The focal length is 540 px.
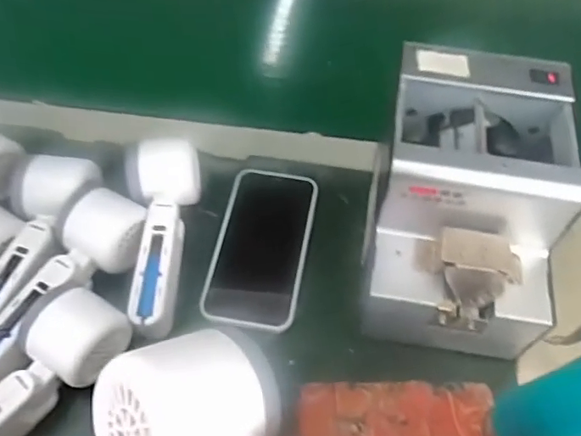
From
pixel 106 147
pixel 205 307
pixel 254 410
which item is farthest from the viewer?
pixel 106 147

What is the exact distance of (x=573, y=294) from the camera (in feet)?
1.53

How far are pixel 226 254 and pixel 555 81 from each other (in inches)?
11.07

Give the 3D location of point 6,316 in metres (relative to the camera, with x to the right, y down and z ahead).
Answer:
(-0.199, 0.069, 0.387)

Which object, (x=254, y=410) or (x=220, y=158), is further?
(x=220, y=158)

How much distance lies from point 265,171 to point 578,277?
29.5 centimetres

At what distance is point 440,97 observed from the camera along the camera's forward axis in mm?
383

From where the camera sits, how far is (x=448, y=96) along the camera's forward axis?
38.0cm

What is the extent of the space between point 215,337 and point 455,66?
26.2cm

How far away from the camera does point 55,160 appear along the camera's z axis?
0.44 m

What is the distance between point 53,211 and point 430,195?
11.66 inches

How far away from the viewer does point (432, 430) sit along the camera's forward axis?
34.2 centimetres

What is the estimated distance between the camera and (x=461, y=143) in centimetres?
37.4

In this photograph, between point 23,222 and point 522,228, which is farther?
point 23,222

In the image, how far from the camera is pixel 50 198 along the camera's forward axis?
0.44 m

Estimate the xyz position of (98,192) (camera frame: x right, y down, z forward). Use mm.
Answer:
(-151, -20, 432)

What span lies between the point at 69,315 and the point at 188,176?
5.65 inches

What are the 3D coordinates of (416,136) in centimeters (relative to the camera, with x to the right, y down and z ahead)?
(10.2, -6.6, 43.3)

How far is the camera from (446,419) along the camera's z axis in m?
0.35

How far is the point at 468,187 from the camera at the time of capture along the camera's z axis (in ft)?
1.08

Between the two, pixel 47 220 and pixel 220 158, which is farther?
pixel 220 158

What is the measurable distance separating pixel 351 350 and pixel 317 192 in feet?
0.47

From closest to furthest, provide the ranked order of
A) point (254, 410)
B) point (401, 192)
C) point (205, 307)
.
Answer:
1. point (254, 410)
2. point (401, 192)
3. point (205, 307)
